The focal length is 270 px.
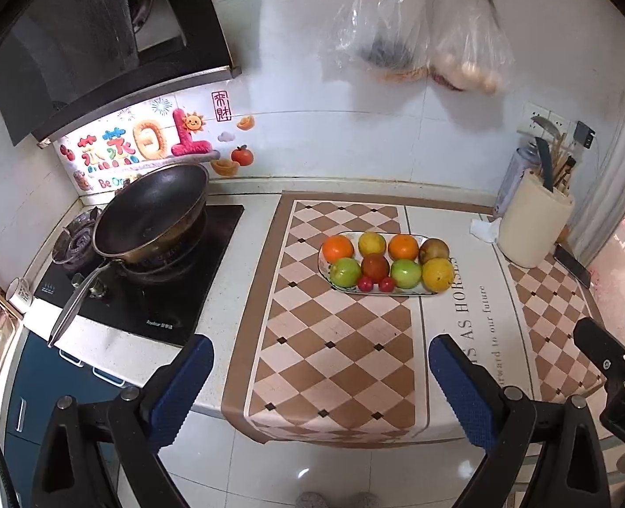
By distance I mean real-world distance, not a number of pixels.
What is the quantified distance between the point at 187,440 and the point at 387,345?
1.129 meters

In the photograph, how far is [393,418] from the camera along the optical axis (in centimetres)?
34.9

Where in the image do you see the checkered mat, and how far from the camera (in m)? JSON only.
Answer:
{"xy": [330, 346], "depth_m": 0.441}

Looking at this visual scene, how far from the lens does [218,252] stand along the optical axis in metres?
0.595

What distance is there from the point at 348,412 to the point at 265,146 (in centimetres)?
61.7

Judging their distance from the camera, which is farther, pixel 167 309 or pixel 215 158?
pixel 215 158

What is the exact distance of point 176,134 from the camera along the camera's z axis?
2.041 ft

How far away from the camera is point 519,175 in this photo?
50.3 centimetres

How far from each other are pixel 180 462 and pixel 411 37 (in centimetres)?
164.3

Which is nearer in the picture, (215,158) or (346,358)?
(346,358)

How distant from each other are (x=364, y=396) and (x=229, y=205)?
58.1 centimetres

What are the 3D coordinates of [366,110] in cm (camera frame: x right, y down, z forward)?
(12.2, -32.7, 54.3)

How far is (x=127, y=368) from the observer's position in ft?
1.350

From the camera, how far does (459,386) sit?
8.1 cm

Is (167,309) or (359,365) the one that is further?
(167,309)

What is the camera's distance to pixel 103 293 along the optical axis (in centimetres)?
52.2

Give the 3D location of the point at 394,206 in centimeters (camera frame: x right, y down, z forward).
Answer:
(21.6, -12.5, 67.8)

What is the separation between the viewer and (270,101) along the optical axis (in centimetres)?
54.9
